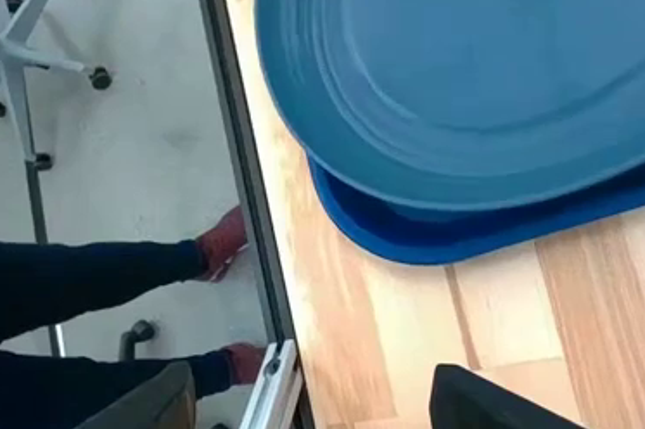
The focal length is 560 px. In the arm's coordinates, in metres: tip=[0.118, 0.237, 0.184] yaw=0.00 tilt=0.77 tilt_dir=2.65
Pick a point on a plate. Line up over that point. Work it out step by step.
Plate: pixel (474, 94)
Where the gripper would land: (568, 331)
Offset right in the image ≈ -0.042 m
Offset up in the image ≈ 0.115 m
Image right, in the arm's axes = (cos(yaw), sin(yaw)) = (cos(0.00), sin(0.00)) = (1.000, 0.000)
Image up, in the arm's axes = (-sin(yaw), cos(yaw)) = (0.000, 1.000)
Move = offset right × image right + offset up × image up = -0.042 × (1.000, 0.000) + 0.115 × (0.000, 1.000) = (-0.042, 0.115) m
Target = tip + move = (0.118, 0.237) + (-0.042, 0.115) = (0.076, 0.352) m
Length of the move = √((-0.042)² + 0.115²) = 0.122 m
Lined up to begin with (within 0.02 m)? 0.122 ≥ 0.02, so no
